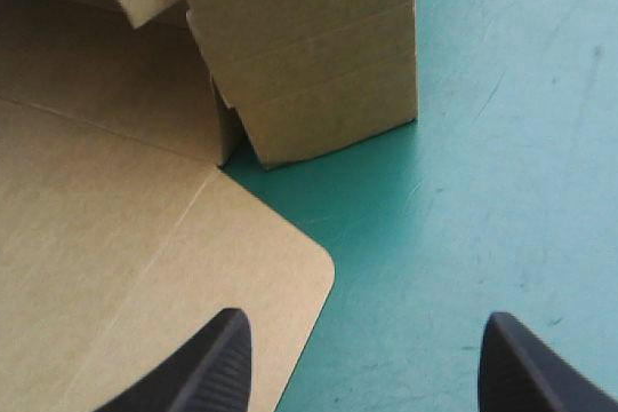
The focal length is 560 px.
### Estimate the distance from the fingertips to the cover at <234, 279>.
About 18.9 cm straight-line.

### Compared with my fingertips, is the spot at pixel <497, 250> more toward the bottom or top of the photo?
The spot at pixel <497, 250> is closer to the top edge than the fingertips.

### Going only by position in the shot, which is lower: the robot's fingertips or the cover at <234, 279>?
The robot's fingertips are lower in the shot.

